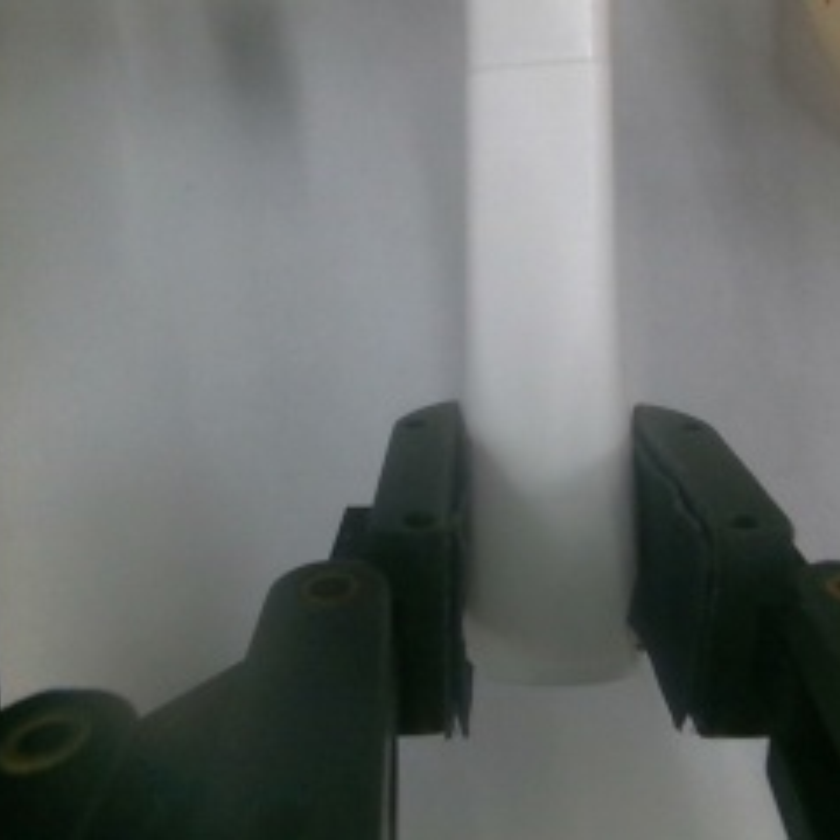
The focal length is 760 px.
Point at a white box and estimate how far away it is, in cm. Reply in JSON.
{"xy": [537, 330], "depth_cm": 9.0}
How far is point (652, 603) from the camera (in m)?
0.086
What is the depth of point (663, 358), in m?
0.145
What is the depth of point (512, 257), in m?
0.089
